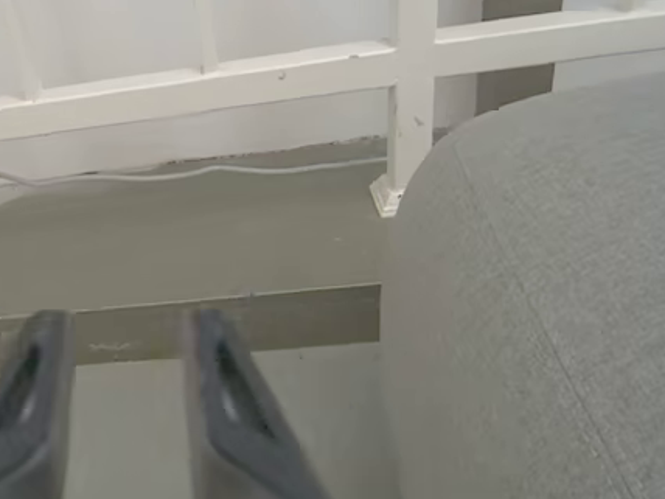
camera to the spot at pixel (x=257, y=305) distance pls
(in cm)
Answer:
78.9
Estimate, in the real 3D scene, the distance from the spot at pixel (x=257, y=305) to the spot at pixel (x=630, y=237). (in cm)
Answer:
45.9
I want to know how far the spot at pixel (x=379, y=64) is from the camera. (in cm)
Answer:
82.1
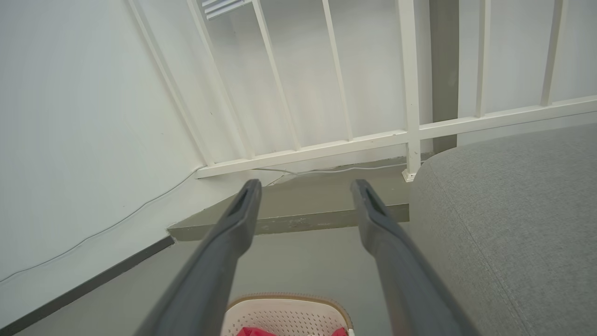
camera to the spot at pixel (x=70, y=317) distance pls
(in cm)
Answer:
74.4
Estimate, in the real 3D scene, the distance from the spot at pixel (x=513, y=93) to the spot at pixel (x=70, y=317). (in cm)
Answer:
169.3
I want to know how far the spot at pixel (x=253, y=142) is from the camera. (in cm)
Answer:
111.4
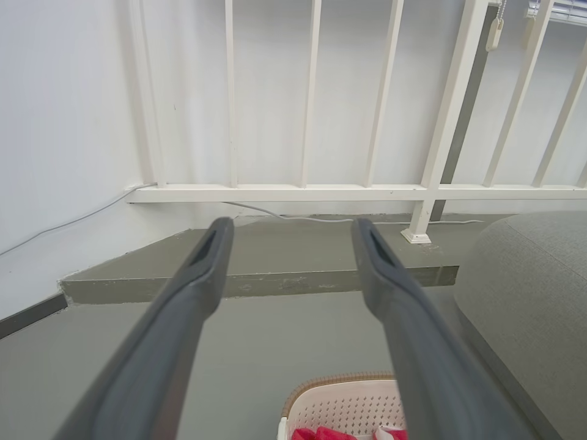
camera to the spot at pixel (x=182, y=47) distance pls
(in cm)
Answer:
74.2
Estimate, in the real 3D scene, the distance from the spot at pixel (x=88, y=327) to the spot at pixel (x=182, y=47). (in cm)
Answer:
72.8
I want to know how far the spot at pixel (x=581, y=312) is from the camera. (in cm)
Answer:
42.8
